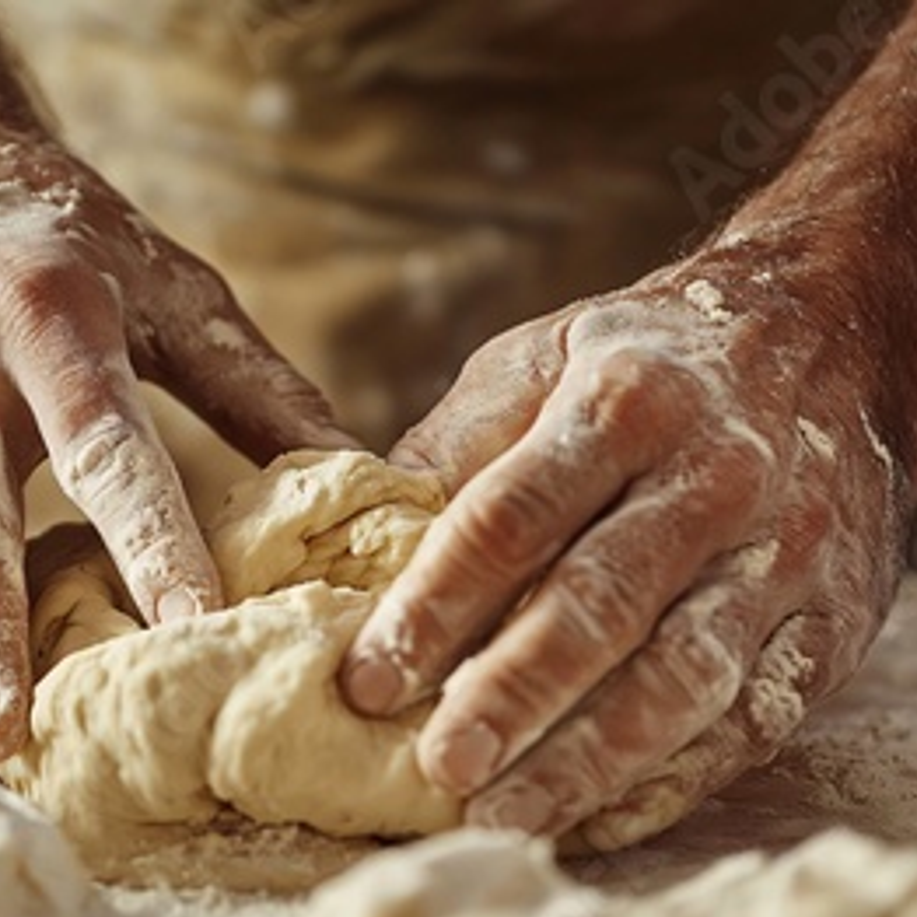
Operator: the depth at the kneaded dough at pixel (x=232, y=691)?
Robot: I'd estimate 75.3 cm.
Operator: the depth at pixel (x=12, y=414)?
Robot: I'd estimate 83.4 cm.
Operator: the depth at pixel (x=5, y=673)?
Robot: I'd estimate 77.7 cm.
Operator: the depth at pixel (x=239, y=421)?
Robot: I'd estimate 86.6 cm.
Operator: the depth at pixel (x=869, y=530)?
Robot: I'd estimate 81.1 cm.
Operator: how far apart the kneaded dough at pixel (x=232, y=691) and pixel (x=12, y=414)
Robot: ~13.3 cm
